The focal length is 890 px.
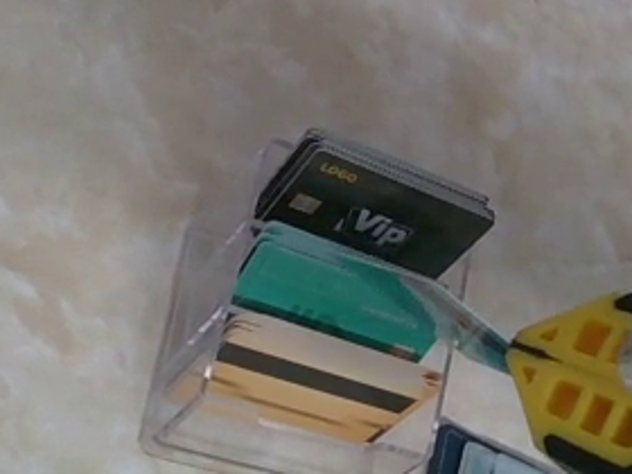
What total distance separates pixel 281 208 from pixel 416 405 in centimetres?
9.5

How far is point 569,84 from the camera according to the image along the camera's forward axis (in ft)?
1.768

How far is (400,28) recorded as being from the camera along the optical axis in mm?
480

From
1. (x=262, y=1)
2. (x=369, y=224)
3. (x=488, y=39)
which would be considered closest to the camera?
(x=369, y=224)

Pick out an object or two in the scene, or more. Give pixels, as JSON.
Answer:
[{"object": "thin teal card", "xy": [481, 337]}]

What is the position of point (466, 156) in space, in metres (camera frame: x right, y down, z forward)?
(0.080, -0.043, 0.479)

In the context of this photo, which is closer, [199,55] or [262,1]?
[199,55]

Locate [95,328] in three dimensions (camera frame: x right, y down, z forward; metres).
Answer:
(-0.087, 0.036, 0.351)

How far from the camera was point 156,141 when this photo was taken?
1.265 ft

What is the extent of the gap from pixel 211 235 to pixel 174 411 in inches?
2.85

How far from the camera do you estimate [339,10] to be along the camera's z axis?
1.509 feet

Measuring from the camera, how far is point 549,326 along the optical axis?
0.266 meters

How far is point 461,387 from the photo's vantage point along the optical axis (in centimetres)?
43.7

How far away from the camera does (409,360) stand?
374 mm

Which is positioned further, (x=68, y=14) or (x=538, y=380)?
(x=68, y=14)

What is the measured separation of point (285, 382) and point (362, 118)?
0.530 ft

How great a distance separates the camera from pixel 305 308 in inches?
13.64

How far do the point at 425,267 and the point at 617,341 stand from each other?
0.468 ft
